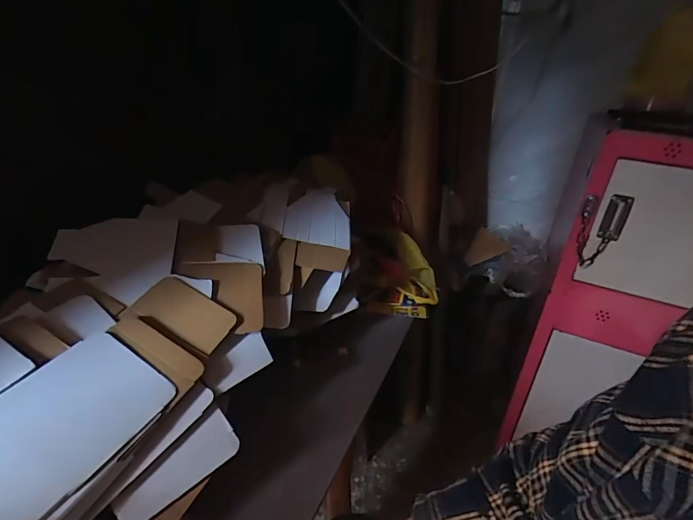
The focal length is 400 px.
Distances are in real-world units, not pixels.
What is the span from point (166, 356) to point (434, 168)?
1.080 meters

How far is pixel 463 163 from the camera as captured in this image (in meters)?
1.352

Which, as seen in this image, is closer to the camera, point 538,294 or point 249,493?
point 249,493

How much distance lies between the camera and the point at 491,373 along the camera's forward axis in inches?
48.36

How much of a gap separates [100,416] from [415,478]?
3.098 feet

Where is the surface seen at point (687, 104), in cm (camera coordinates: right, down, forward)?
(67.9, -31.0, 78.7)

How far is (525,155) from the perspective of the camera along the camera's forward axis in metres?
1.404

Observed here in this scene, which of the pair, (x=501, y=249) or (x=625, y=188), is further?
(x=501, y=249)

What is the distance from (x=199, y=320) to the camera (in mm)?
456

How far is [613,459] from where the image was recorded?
21.3 cm

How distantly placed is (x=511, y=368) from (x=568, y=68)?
3.163 ft

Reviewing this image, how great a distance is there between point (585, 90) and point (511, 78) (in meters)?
0.304

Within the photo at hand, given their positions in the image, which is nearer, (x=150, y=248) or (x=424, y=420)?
(x=150, y=248)

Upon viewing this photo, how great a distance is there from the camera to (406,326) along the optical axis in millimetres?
736

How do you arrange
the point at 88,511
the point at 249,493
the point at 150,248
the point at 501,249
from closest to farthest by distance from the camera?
the point at 88,511
the point at 249,493
the point at 150,248
the point at 501,249

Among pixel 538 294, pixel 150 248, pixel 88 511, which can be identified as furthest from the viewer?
pixel 538 294

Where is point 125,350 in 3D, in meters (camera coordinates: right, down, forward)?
(-0.224, 0.092, 0.402)

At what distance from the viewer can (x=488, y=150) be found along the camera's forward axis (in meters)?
1.392

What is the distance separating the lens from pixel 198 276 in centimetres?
50.8

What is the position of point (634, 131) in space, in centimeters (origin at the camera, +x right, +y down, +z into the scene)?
(52.3, -23.2, 71.7)

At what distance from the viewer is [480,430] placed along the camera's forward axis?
4.097 ft

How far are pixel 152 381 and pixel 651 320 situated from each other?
2.972 ft

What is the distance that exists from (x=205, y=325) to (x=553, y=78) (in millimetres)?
1331
